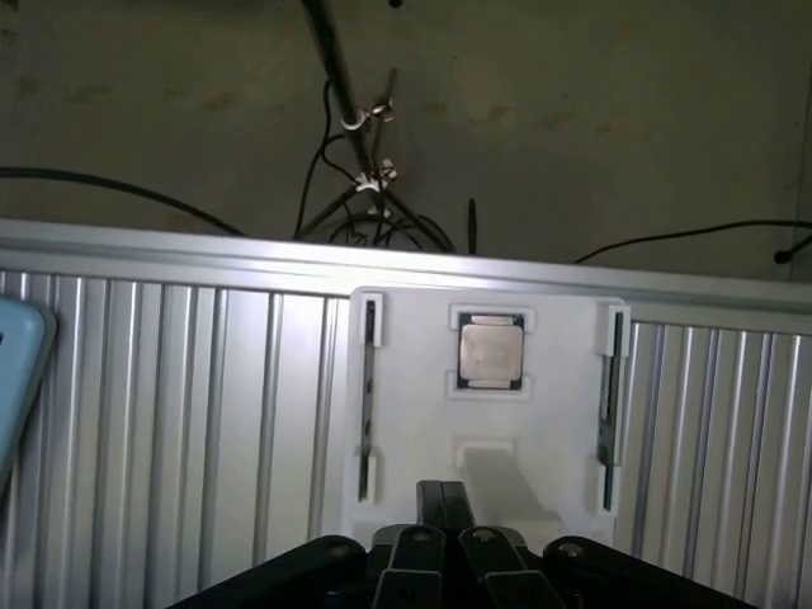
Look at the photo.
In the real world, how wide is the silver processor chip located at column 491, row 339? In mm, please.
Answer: About 42 millimeters, judging by the image.
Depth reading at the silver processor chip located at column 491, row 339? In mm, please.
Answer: The silver processor chip located at column 491, row 339 sits about 340 millimeters away.
